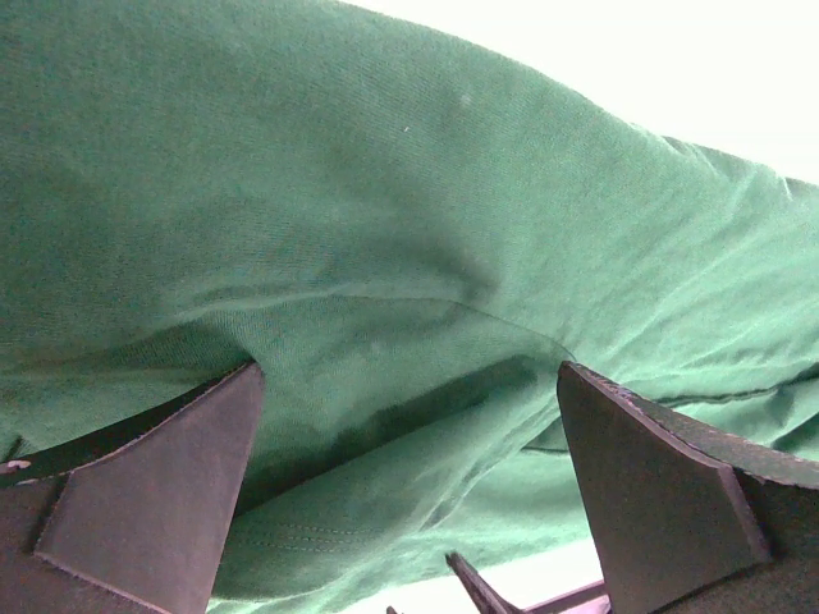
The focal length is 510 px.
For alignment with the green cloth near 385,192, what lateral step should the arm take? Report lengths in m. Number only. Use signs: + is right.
-0.003
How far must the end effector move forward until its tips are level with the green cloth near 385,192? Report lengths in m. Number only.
0.021
